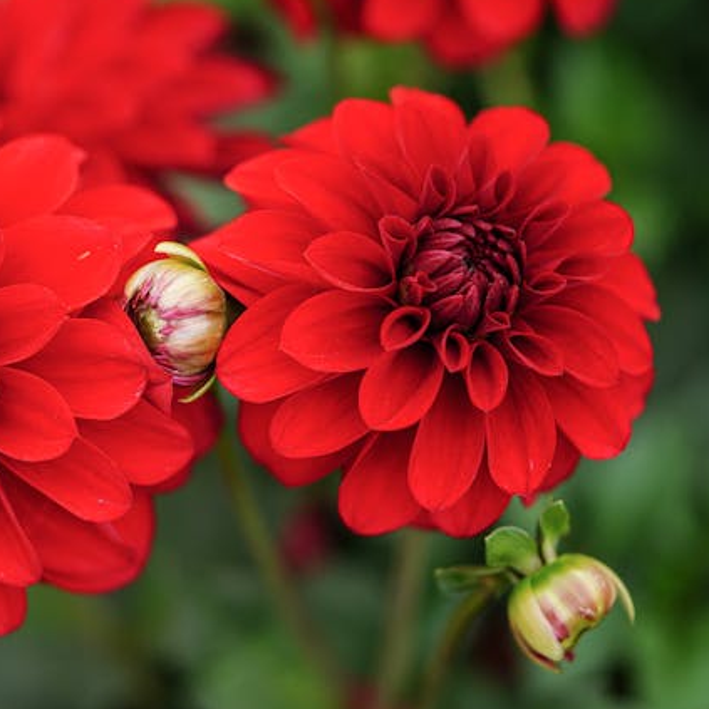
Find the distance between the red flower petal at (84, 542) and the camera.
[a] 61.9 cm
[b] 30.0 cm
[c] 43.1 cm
c
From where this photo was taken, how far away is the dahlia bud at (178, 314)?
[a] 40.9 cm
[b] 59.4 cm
a
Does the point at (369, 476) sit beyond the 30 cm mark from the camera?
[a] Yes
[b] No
a
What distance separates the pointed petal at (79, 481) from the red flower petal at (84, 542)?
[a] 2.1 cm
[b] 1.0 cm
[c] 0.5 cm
a
